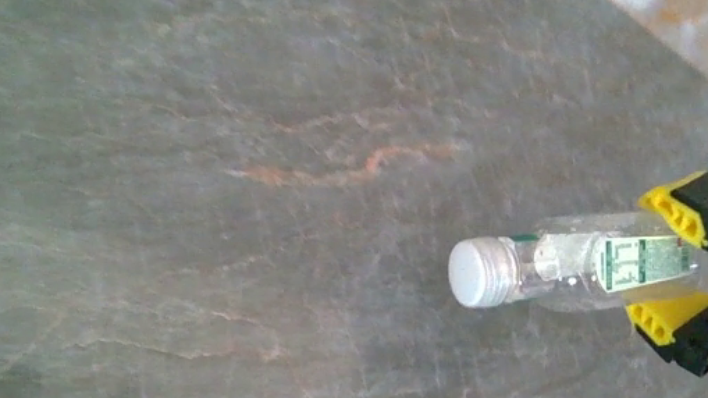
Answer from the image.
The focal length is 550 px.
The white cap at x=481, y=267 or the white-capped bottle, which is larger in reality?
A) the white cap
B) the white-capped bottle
B)

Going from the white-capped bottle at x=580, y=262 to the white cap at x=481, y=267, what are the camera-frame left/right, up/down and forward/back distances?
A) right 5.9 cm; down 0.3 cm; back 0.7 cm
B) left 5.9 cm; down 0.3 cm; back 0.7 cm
B)

